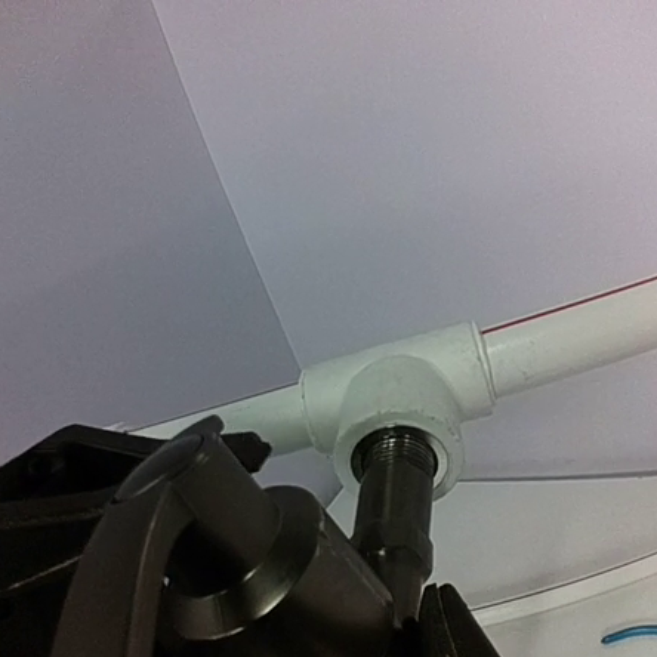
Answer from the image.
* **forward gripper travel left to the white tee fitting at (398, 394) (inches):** 2.6
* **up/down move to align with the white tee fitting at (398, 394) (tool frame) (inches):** up by 0.5
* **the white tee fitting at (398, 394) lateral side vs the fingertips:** right
